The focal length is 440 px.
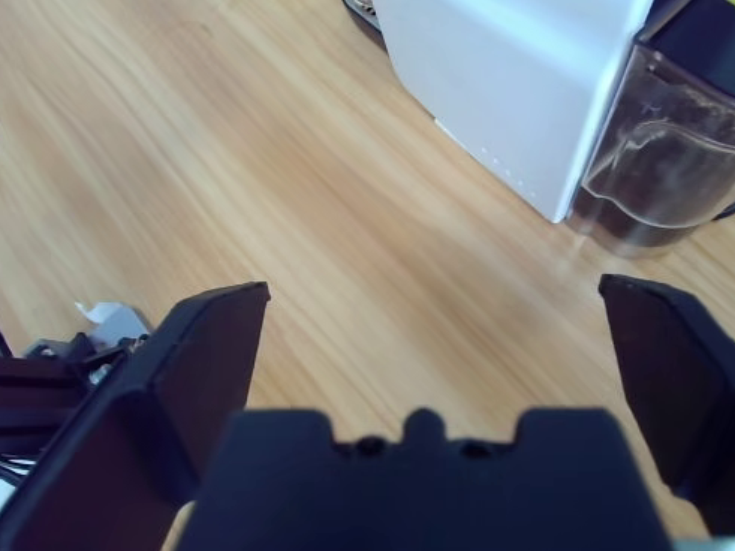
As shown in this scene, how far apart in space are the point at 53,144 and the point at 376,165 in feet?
1.02

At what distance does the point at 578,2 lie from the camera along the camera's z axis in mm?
155

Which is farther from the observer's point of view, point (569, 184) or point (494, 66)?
point (569, 184)

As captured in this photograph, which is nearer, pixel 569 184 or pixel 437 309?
pixel 569 184

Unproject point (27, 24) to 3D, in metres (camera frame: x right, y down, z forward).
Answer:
(-0.347, -0.257, 0.505)

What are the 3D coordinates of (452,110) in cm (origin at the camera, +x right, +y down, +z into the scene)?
(5.8, -11.2, 30.6)

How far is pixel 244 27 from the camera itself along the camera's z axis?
1.390 ft

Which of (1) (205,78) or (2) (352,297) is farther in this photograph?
(1) (205,78)

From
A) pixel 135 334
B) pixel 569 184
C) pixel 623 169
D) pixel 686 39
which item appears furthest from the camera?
pixel 135 334

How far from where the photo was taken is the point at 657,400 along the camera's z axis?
8.5 cm

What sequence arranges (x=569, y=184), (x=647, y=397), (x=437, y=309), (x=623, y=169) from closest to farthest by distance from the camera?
(x=647, y=397), (x=623, y=169), (x=569, y=184), (x=437, y=309)

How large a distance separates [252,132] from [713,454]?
0.39 metres

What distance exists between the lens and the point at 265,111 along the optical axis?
1.294 ft

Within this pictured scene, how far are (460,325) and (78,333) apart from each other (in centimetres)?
29.2

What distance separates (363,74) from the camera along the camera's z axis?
37.8 centimetres

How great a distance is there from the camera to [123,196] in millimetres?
411

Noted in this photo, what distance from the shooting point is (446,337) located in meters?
0.30

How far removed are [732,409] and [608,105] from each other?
0.15m

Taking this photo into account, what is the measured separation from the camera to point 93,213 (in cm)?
41.5

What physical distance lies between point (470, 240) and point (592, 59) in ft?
0.53

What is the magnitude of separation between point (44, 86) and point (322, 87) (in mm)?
288

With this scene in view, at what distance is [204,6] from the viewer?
0.44 metres

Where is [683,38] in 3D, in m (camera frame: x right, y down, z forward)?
(0.106, -0.080, 0.142)
